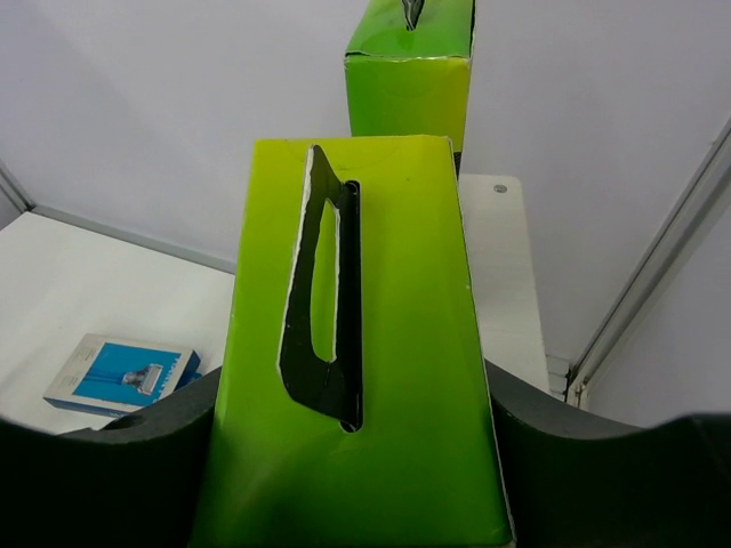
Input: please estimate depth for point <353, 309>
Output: 9.1 cm
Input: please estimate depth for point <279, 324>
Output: 9.0 cm
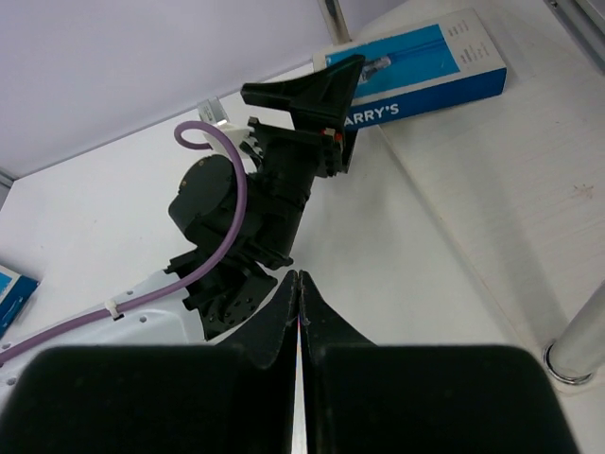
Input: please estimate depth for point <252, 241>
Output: 31.2 cm
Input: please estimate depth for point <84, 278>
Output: 59.7 cm
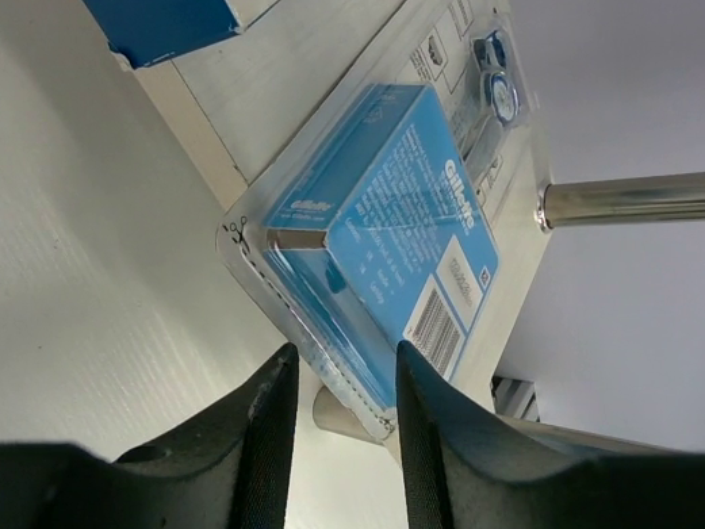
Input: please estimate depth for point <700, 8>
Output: 29.8 cm
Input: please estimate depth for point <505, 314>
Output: 27.0 cm
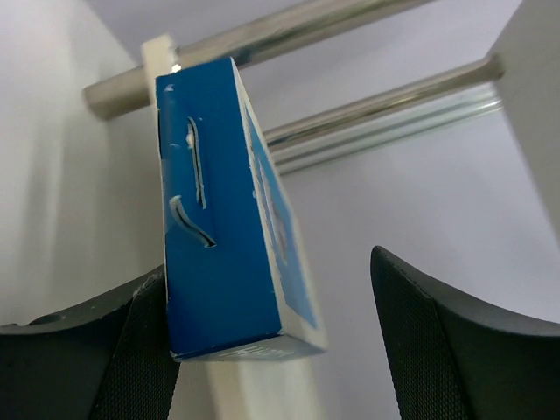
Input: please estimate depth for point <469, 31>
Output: 41.1 cm
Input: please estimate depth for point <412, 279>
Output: 10.3 cm
